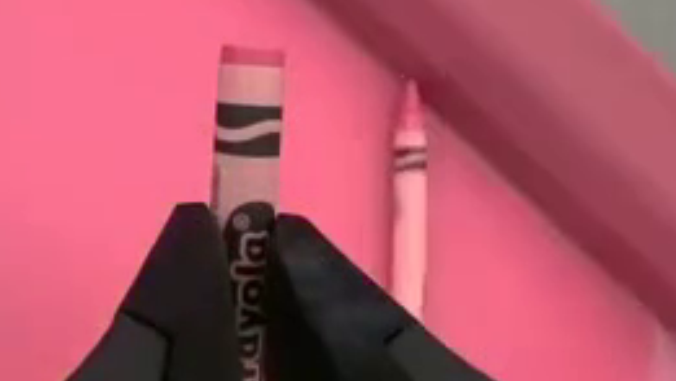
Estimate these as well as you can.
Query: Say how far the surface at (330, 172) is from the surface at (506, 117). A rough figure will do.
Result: 2 inches
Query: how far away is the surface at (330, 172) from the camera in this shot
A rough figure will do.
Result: 9 inches
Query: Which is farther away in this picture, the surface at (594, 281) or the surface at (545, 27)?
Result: the surface at (594, 281)
